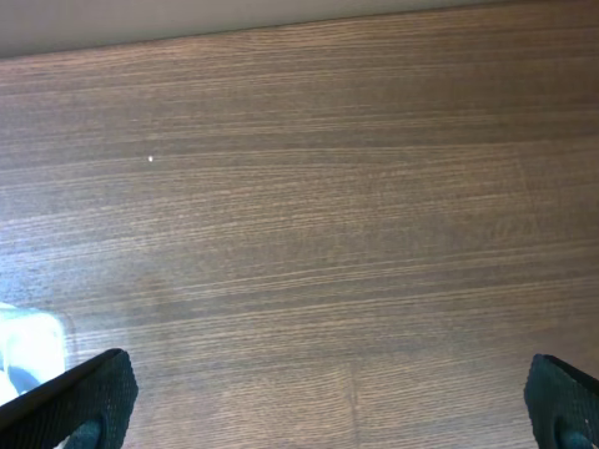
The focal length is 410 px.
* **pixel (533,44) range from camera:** 35 cm
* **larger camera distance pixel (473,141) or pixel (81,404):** pixel (473,141)
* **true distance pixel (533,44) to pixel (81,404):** 43 cm
